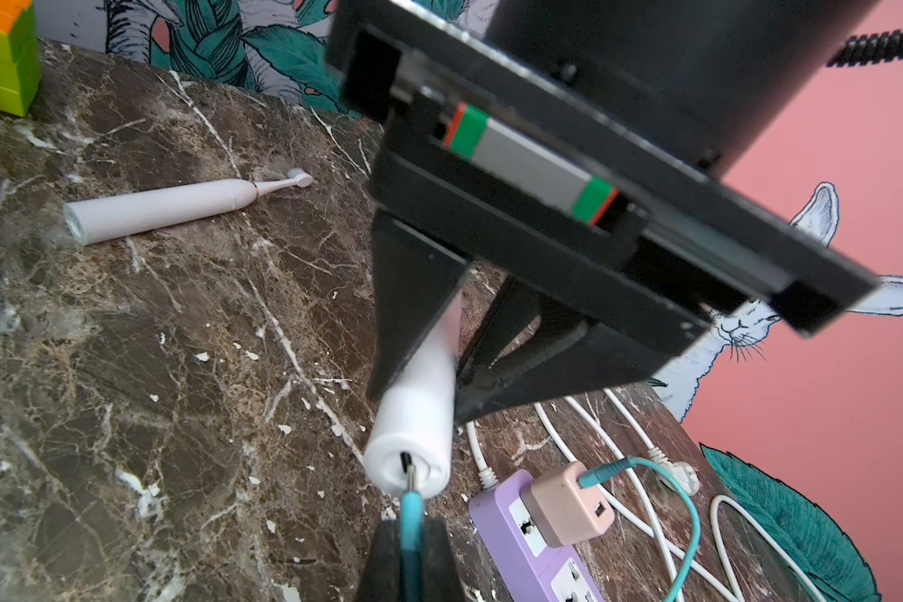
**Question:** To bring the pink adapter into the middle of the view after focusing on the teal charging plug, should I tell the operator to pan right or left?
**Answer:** Right

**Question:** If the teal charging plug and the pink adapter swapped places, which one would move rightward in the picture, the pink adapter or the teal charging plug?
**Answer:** The teal charging plug

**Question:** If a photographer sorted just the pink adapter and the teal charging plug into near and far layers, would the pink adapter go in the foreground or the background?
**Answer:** The background

